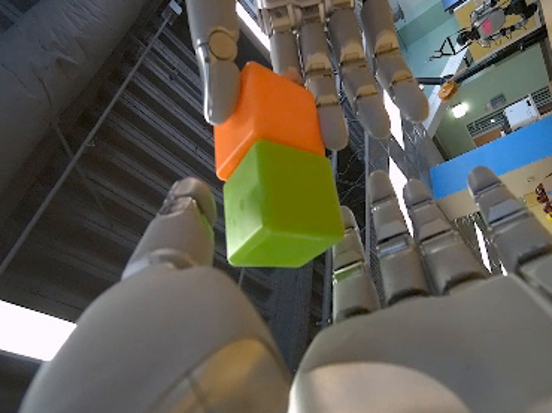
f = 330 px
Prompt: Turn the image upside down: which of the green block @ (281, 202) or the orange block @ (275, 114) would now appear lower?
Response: the orange block

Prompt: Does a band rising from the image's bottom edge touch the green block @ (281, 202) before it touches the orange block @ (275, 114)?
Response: yes

